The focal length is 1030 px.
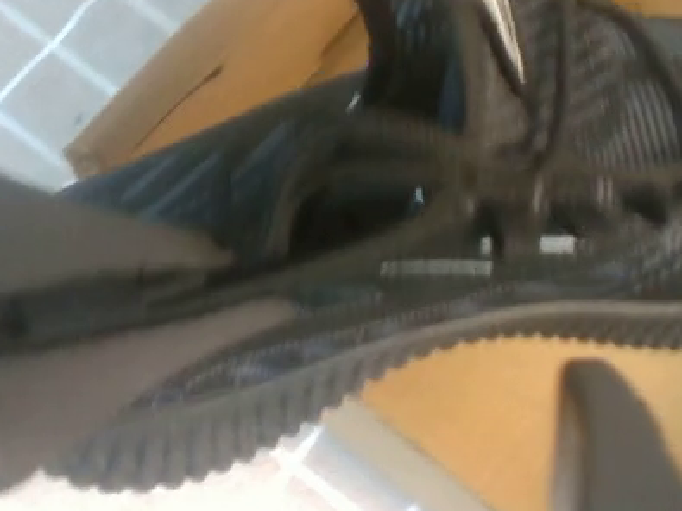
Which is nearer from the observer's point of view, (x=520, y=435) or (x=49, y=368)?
(x=49, y=368)

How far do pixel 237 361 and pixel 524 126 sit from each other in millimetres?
73

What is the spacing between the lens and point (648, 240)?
21.2cm

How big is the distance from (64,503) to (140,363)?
24.4cm

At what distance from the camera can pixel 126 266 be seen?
0.604ft

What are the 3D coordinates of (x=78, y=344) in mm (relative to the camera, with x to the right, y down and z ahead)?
(-44, 15, 172)

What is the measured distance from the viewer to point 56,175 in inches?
17.11

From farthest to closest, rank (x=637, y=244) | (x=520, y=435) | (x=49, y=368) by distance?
(x=520, y=435)
(x=637, y=244)
(x=49, y=368)

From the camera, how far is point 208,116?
1.120 ft

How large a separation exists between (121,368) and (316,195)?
5.1cm

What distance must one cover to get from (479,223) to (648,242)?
0.119 ft

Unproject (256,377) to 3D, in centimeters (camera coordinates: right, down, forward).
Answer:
(-1.6, 2.3, 19.4)

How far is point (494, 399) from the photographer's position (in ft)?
1.36

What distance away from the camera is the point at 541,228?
206 millimetres

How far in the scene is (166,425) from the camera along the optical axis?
0.19 meters

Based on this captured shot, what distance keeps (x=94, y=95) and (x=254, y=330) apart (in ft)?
0.92

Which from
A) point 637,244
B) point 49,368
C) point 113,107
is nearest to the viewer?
point 49,368

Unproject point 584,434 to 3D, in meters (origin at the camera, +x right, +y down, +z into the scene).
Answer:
(0.023, 0.017, 0.099)

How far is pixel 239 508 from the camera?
0.40m

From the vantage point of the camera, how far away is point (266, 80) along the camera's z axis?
0.37 metres

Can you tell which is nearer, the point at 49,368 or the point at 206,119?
the point at 49,368

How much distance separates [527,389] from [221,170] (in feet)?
0.80

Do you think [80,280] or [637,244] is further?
[637,244]
